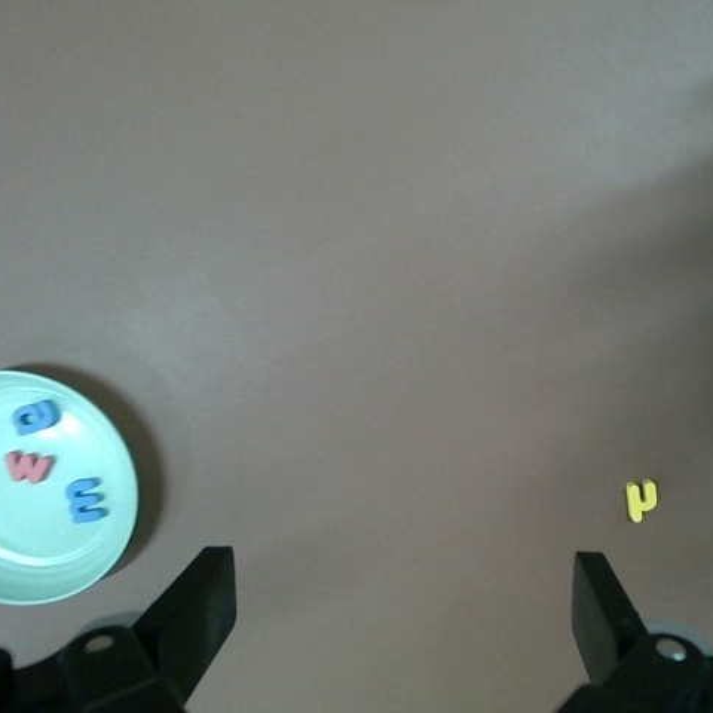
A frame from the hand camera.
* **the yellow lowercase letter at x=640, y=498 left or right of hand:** right
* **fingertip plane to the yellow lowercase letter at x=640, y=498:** 33 cm
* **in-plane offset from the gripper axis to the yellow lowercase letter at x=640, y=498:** 18 cm to the right, 9 cm down
